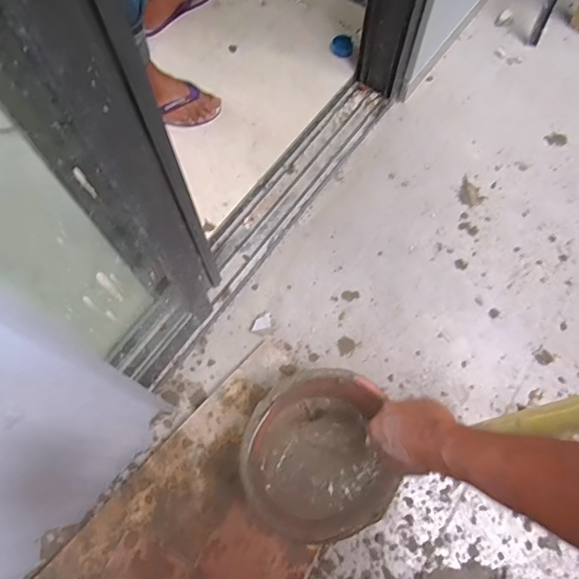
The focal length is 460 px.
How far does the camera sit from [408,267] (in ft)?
3.302

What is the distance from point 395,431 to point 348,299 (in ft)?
1.406

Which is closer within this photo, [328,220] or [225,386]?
[225,386]

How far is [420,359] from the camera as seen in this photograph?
3.029ft

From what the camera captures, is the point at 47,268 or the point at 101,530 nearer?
the point at 101,530

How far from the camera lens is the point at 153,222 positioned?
57.2 cm

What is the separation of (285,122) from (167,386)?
25.82 inches

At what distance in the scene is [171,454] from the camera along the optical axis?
821 millimetres

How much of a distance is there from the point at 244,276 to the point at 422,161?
20.50 inches

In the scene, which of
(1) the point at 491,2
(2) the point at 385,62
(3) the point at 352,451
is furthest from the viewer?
(1) the point at 491,2

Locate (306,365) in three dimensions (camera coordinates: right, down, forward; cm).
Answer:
(3.3, 15.2, 91.9)

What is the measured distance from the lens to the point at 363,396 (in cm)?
73.3

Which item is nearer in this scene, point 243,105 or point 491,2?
point 243,105

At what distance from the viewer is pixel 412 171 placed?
1106mm

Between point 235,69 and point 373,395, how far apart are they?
0.863 meters

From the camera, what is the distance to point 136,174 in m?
0.502

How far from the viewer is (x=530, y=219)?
1.057 m

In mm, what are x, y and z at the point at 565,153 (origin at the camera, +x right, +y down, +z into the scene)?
(669, -330, 1116)

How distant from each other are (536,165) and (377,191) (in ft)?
1.307

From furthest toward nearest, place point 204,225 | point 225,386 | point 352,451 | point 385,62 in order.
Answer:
1. point 385,62
2. point 204,225
3. point 225,386
4. point 352,451

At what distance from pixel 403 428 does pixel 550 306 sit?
1.975 feet

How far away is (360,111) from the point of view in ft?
3.727

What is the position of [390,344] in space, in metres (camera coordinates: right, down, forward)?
(0.207, 0.113, 0.938)
